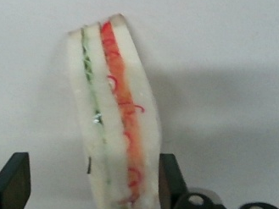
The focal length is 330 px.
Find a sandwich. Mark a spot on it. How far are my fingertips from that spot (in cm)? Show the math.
Where the fingertips would meet: pixel (95, 166), depth ≈ 16.3 cm
Sandwich: pixel (113, 124), depth ≈ 20.5 cm
Forward = object depth - fingertip depth = 20.5 - 16.3 = 4.2 cm
Right of the fingertips ≈ 0.8 cm
Down from the fingertips ≈ -1.3 cm
Total distance = √(forward² + right² + down²) = √(4.2² + 0.8² + (-1.3)²) = 4.5 cm
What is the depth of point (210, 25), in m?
0.265
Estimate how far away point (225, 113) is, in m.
0.274
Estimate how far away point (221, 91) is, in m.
0.272
